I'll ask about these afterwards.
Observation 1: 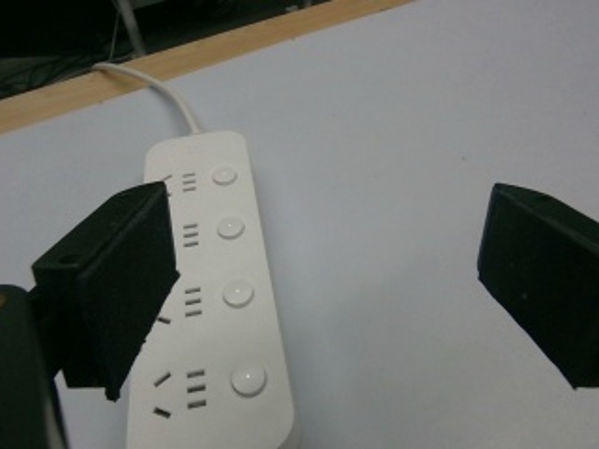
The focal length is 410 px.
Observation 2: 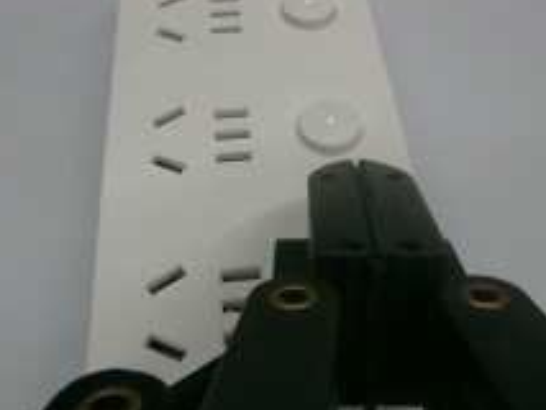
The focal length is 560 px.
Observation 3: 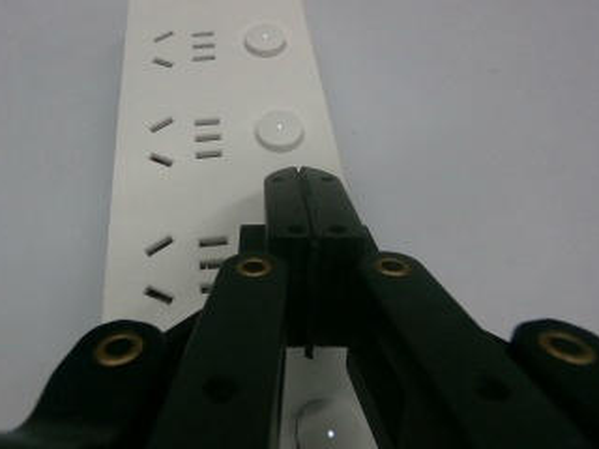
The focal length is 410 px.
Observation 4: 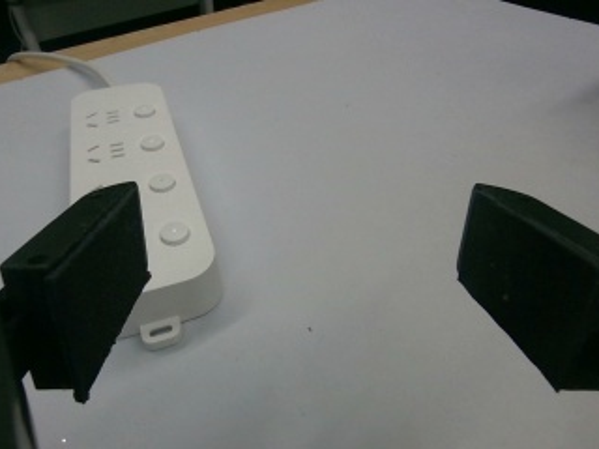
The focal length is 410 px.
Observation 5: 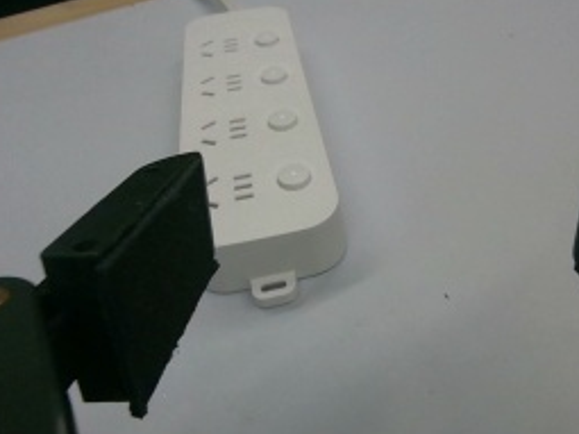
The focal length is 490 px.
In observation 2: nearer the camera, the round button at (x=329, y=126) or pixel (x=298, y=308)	pixel (x=298, y=308)
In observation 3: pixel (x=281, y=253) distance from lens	80 mm
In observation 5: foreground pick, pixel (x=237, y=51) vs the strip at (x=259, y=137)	the strip at (x=259, y=137)
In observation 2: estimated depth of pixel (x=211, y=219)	115 mm
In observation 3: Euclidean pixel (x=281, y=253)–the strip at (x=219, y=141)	56 mm
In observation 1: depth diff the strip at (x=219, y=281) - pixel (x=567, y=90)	-151 mm
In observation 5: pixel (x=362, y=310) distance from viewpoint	205 mm
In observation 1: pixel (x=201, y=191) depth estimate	243 mm
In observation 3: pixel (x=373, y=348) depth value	72 mm
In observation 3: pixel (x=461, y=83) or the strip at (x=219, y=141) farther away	pixel (x=461, y=83)
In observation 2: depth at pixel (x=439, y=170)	162 mm
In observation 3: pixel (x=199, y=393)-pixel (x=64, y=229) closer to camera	pixel (x=199, y=393)
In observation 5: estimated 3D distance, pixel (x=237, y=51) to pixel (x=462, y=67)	146 mm
